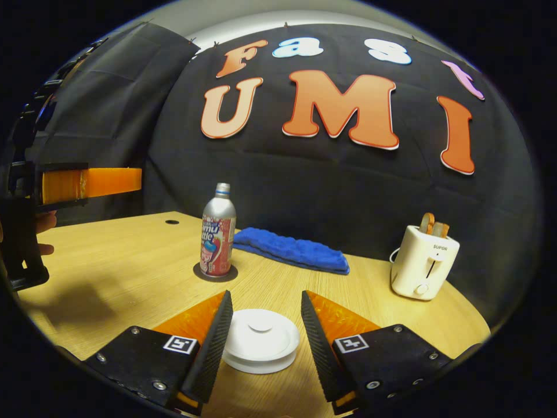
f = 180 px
Q: Quick check: width of the bottle at column 217, row 235? A rough figure will do.
A: 61mm or so.
Q: Give the 3D distance separating the wooden table at column 124, row 273 and the white teacup lid at column 260, row 339. A rough figure will do.
A: Somewhere around 313mm.
Q: Checking: how far is the wooden table at column 124, row 273 from my camera right now? A rough figure will do.
A: Around 274mm.
Q: Compare the depth of the white teacup lid at column 260, row 339 and the bottle at column 217, row 235. Which is farther?
A: the bottle
Q: Not the pixel distance, the real one: how far is the bottle at column 217, row 235 from the blue cloth at column 292, row 250? A rough figure will do.
A: The distance is about 254mm.
